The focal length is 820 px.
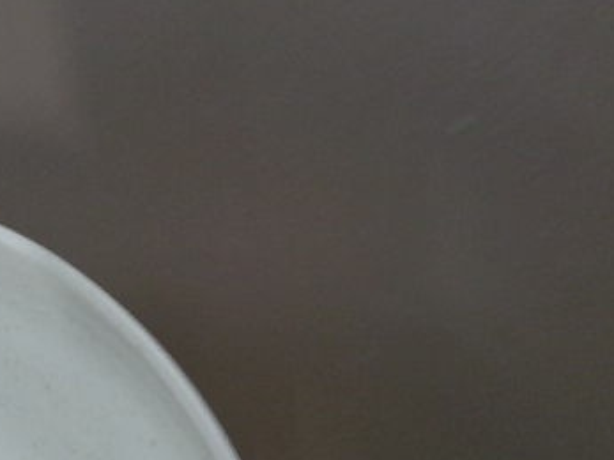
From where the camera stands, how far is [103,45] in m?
0.212

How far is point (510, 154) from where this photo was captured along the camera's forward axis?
0.621ft

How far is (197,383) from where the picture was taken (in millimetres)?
207

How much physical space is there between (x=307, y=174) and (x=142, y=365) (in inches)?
2.43

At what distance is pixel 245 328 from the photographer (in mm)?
204

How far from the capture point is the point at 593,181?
18.6 cm

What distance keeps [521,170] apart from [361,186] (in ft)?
0.117

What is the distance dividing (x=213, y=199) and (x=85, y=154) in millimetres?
38

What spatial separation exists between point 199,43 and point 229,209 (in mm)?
42

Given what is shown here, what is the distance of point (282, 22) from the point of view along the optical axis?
0.201 meters

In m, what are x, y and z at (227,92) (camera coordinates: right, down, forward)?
(-0.020, -0.034, 0.204)

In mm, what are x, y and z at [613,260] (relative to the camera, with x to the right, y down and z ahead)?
(66, 7, 185)

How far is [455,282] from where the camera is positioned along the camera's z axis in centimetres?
19.2

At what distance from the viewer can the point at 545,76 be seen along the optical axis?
0.188 m

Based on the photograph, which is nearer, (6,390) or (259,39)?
(6,390)

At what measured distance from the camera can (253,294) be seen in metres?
0.203

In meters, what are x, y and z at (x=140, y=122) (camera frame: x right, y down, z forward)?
(-0.043, -0.028, 0.209)

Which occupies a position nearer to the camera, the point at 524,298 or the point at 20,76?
the point at 524,298

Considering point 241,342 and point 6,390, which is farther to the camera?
point 241,342

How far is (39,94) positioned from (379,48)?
0.091 metres

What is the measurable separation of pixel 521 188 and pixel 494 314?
0.095 ft
